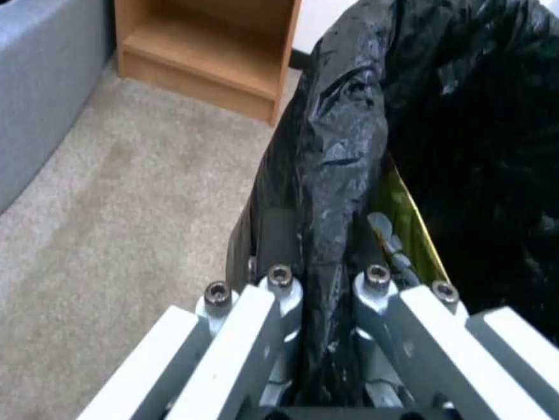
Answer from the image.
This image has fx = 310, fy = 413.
point (552, 200) z distance from camera ... 19.6 centimeters
measured depth of point (149, 377) ... 6.5 centimeters
distance from camera to point (519, 306) ... 21.2 centimeters
